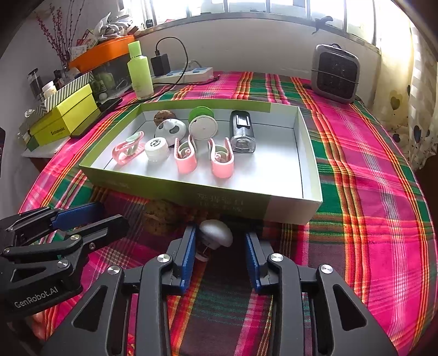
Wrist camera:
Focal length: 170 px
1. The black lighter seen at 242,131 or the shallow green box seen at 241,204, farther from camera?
black lighter
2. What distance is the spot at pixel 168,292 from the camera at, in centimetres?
6.5
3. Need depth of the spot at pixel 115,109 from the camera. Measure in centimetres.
32.9
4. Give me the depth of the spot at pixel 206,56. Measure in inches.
18.8
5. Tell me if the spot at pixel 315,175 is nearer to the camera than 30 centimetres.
yes
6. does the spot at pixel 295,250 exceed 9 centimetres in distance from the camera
yes
